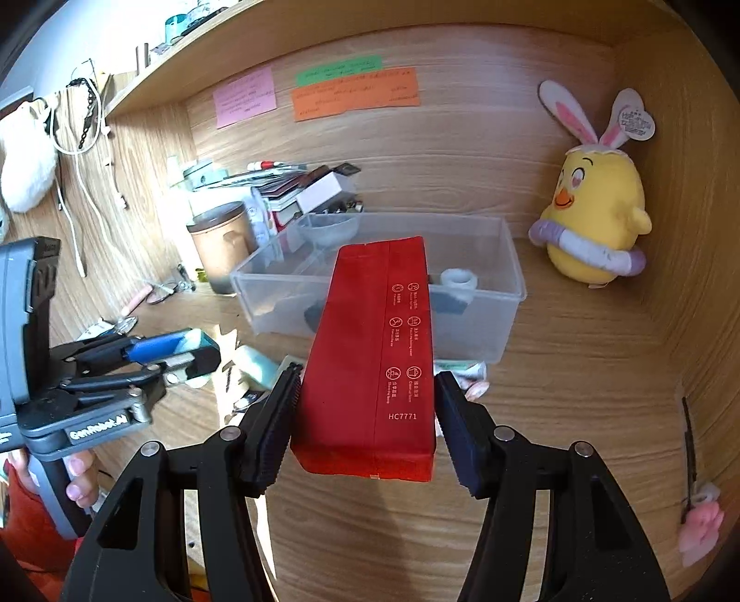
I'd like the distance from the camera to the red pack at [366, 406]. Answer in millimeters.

100 mm

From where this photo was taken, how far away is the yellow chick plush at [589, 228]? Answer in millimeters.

226 mm

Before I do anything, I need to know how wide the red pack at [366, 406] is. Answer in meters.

0.051 m

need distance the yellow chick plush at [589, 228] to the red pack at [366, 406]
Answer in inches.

11.6 in

